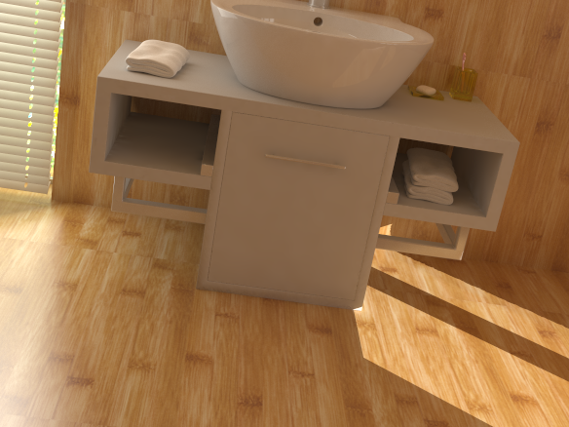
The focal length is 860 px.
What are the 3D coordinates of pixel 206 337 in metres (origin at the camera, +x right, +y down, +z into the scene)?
(-0.20, 0.32, 2.23)

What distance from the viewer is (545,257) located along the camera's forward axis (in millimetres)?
3013

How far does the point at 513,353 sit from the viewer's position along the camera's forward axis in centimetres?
242

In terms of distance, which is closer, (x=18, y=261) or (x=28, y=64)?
(x=18, y=261)

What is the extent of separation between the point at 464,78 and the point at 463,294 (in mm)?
679

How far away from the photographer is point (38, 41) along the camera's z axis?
8.85 ft

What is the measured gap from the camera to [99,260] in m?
2.53

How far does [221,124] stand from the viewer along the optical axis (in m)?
2.29

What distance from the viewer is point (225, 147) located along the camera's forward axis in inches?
91.0

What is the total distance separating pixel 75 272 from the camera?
2443 mm

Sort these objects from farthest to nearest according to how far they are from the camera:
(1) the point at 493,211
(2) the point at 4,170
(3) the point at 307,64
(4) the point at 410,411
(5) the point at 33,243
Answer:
(2) the point at 4,170 → (5) the point at 33,243 → (1) the point at 493,211 → (3) the point at 307,64 → (4) the point at 410,411

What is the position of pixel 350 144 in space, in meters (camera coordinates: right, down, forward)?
(0.18, -0.18, 2.32)

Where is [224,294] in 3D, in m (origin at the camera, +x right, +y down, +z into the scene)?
(-0.17, 0.23, 2.46)

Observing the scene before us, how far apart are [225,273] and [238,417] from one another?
59 centimetres

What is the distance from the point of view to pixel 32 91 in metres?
2.74

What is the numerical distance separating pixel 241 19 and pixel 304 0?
49 centimetres

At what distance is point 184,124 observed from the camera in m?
2.75

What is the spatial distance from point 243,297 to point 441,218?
1.98 feet

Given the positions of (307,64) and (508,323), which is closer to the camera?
(307,64)

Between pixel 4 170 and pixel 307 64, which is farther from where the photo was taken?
pixel 4 170

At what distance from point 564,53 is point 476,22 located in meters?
0.31

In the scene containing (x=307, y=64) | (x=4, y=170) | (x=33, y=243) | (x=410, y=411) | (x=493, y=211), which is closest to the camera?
(x=410, y=411)

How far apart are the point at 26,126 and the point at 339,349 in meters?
1.27
